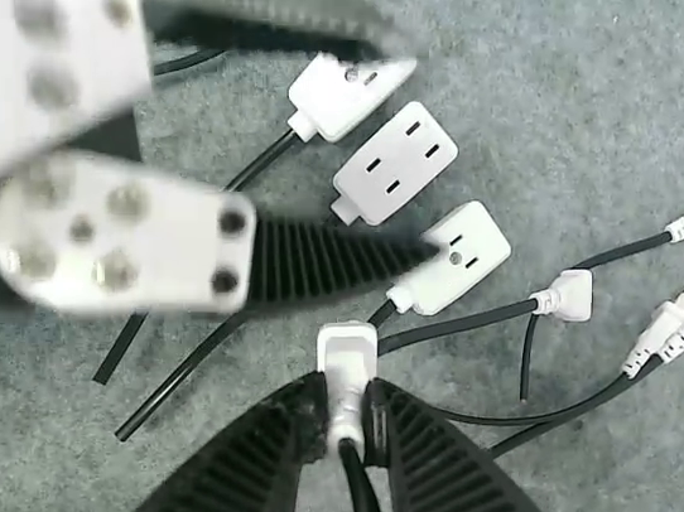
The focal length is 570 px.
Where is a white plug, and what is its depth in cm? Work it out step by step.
Pixel: (410, 150)
Edges: (340, 216), (438, 125)
Apparent size = sqrt((438 - 340)**2 + (216 - 125)**2) = 134 px
True size ~ 5.5 cm
Depth = focal length * true size / apparent size = 570 * 5.5 / 134 = 23.4 cm
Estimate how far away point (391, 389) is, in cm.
12.6
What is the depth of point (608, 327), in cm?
27.5
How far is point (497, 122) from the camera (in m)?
0.261
